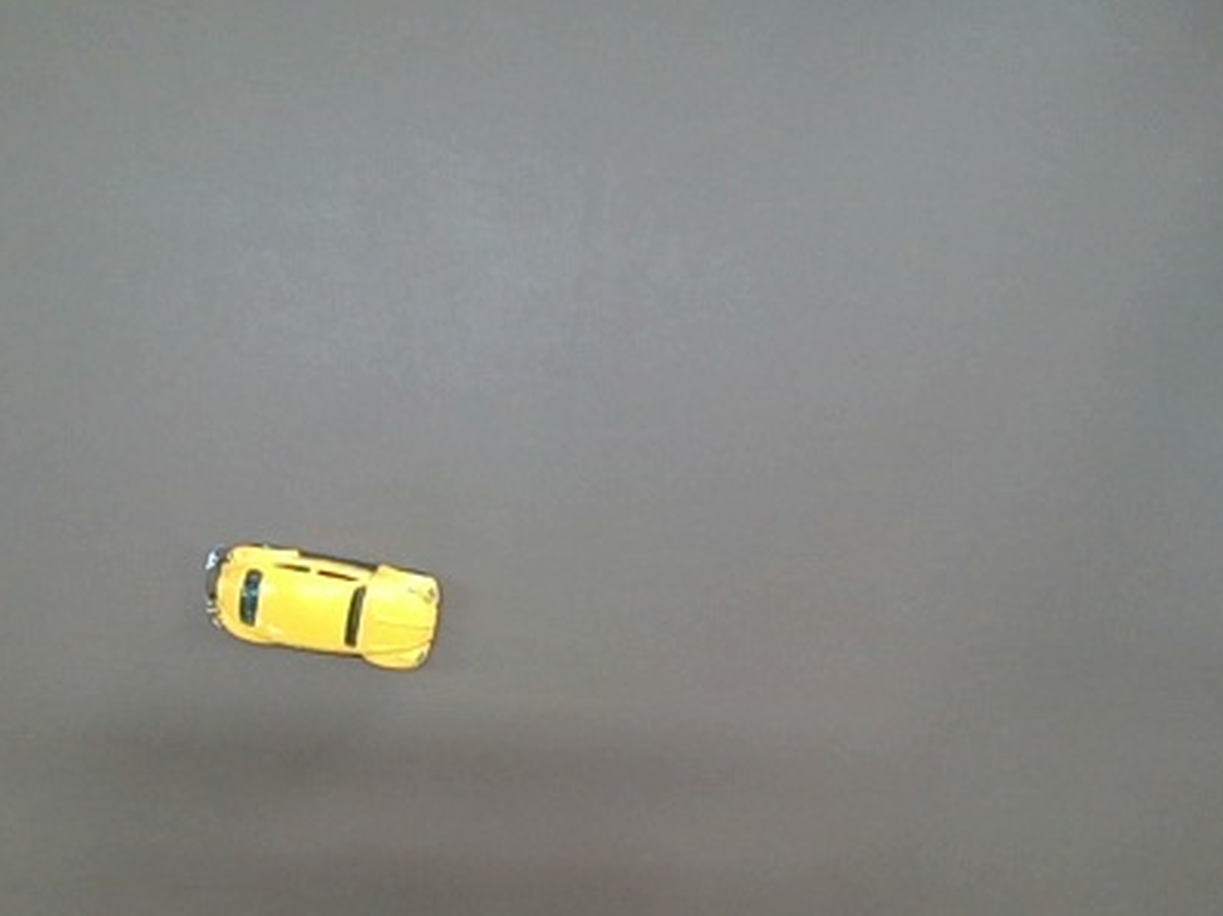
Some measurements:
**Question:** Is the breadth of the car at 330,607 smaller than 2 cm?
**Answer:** No.

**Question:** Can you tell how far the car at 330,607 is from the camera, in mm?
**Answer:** 554 mm.

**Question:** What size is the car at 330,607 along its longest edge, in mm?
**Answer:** 109 mm.

